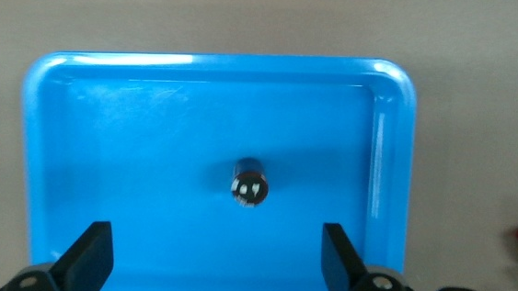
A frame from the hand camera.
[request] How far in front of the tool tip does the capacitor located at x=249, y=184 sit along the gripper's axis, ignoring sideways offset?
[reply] about 12.5 centimeters
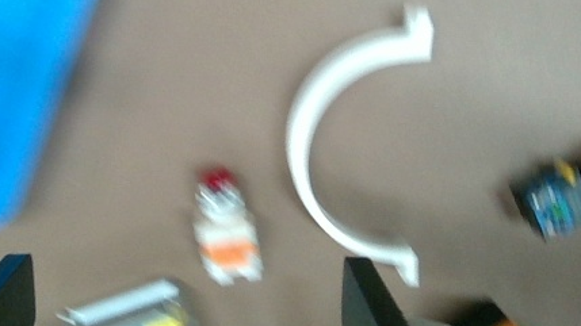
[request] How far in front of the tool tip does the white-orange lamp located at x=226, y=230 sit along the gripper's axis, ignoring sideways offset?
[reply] about 20.6 centimeters
